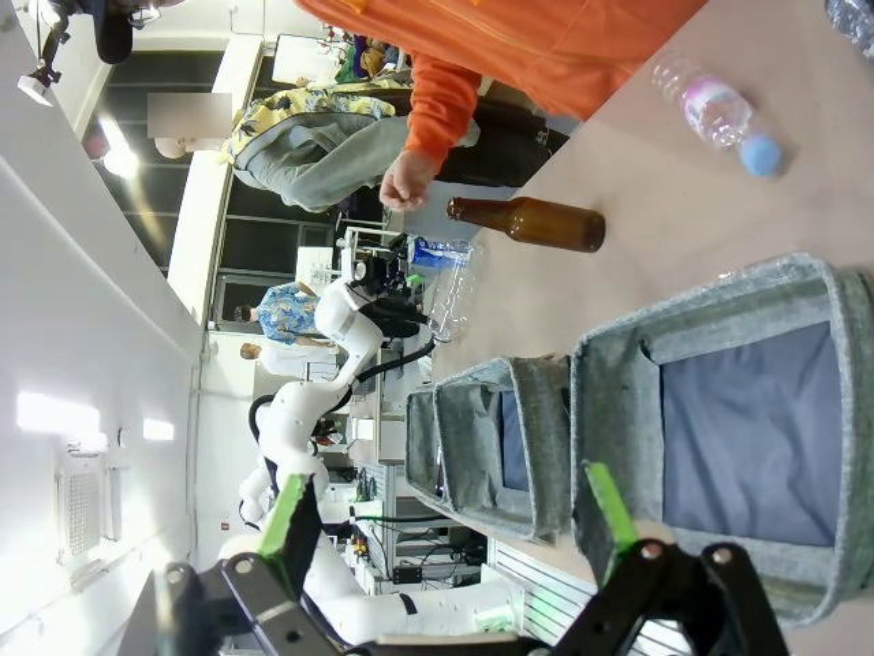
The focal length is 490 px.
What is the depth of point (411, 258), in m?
1.004
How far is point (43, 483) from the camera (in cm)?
192.4
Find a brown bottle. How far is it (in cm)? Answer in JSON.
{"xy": [529, 219], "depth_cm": 54.4}
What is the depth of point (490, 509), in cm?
75.8
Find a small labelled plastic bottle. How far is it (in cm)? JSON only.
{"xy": [717, 112], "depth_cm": 34.3}
